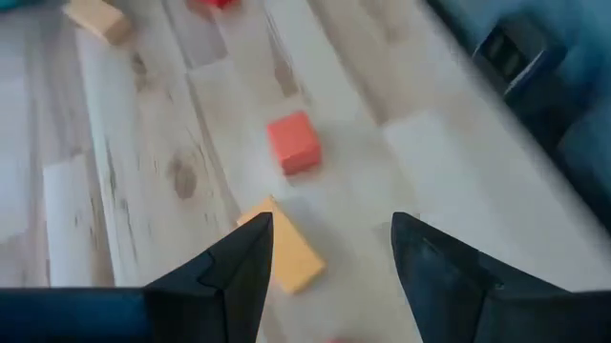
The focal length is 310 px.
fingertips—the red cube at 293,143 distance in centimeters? about 10.9 centimetres
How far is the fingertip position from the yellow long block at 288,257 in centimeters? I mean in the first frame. about 9.8 centimetres
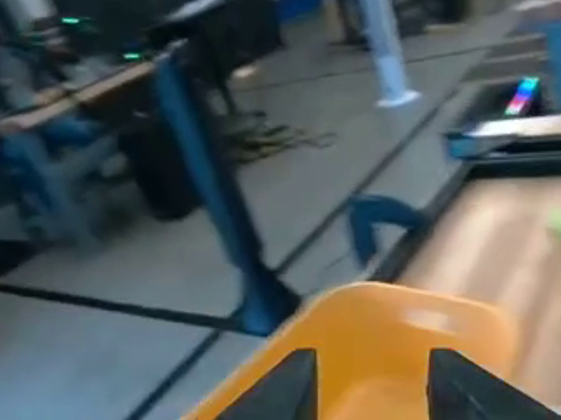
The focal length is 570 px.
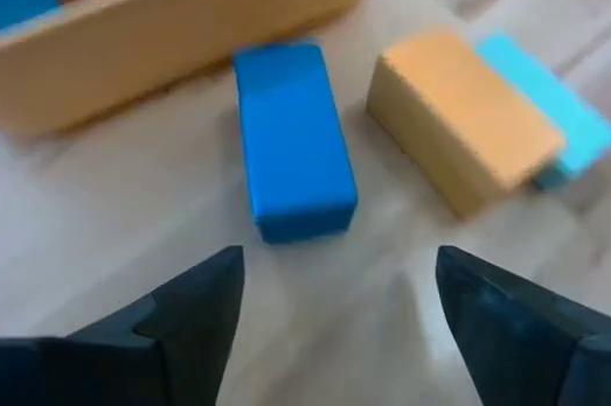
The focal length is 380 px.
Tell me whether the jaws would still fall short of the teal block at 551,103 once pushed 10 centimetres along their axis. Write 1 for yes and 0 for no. 0
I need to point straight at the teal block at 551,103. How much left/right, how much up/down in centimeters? right: 7.7 centimetres, up: 4.2 centimetres
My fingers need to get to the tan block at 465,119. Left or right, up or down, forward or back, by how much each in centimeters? right: 3.8 centimetres, up: 3.9 centimetres, forward: 2.1 centimetres
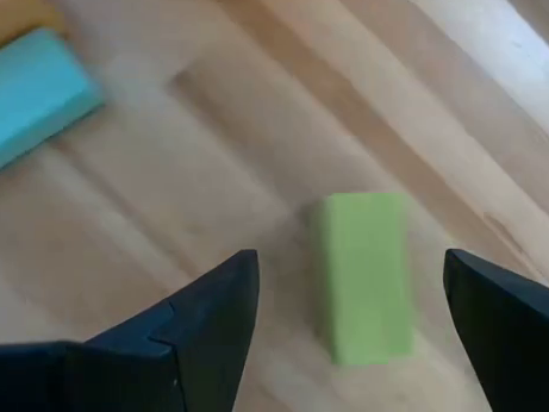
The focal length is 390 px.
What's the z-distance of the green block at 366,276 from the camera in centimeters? about 13.8 centimetres
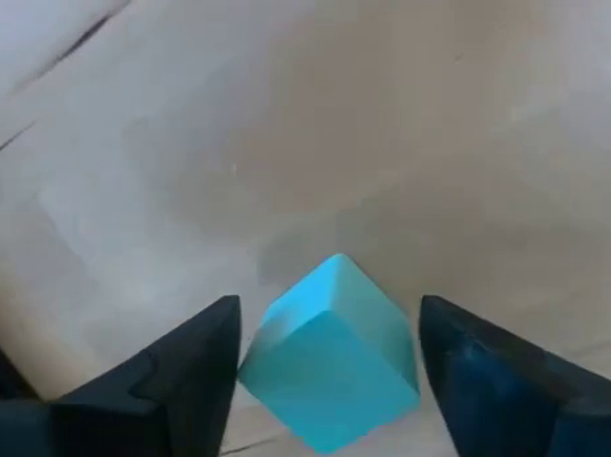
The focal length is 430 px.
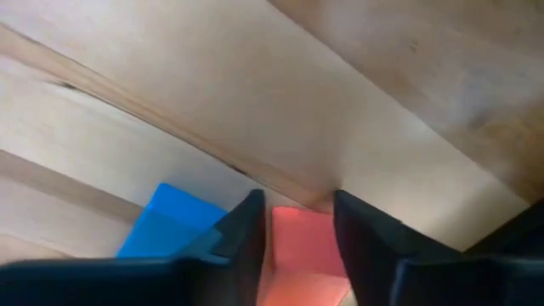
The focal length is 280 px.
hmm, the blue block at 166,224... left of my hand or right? left
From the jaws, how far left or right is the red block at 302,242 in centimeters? left: 0.1 centimetres
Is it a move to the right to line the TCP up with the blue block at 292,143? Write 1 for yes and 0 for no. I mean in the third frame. 0
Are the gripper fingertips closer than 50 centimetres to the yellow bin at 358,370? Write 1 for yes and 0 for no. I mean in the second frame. 1
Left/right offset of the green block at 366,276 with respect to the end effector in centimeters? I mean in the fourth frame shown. right: 0.6 centimetres
